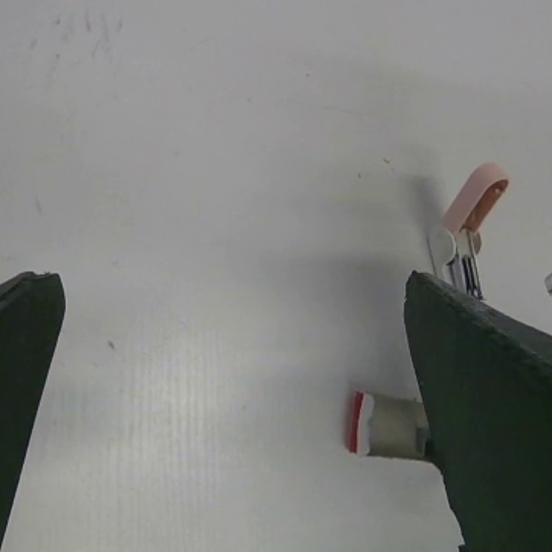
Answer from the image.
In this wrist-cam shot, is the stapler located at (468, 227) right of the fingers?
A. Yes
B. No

A.

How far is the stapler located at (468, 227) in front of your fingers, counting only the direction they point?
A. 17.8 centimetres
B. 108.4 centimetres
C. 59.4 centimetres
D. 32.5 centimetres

A.

